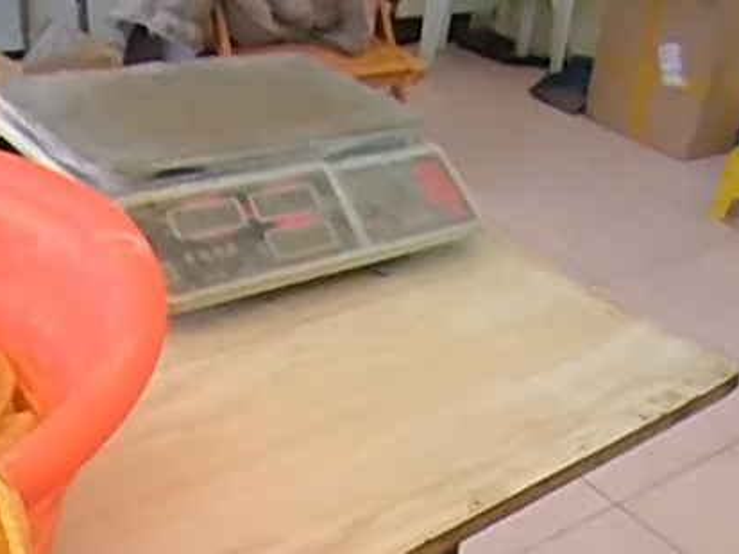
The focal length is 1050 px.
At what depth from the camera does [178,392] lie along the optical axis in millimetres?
744

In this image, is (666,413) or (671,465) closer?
(666,413)

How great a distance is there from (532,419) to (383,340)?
136 millimetres

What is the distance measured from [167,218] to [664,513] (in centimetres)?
135.1

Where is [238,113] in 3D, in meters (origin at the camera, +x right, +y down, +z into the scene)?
(-0.120, -0.151, 0.976)

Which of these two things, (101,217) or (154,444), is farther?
(154,444)

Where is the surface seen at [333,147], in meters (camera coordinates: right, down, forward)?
(-0.032, -0.115, 0.940)

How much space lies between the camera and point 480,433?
71.9 centimetres

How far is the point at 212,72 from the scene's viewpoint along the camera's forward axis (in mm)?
1069

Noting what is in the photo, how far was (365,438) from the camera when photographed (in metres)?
0.71

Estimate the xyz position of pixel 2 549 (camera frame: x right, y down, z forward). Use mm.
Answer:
(-115, 86, 336)

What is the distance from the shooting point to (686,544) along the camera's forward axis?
1.86m

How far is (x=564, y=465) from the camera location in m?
0.68

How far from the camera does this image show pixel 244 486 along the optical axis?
26.07 inches

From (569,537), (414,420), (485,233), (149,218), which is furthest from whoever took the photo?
(569,537)

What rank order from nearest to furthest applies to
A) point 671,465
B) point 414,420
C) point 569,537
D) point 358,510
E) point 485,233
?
point 358,510 < point 414,420 < point 485,233 < point 569,537 < point 671,465

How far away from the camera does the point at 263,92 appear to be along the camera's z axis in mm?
1035

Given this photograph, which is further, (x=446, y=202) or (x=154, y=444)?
(x=446, y=202)

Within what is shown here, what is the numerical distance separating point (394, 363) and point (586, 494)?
46.37 inches

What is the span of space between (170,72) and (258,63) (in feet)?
0.30

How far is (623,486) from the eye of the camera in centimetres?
190.3

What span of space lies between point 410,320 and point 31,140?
1.205 ft

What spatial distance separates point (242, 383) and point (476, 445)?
17.4 centimetres
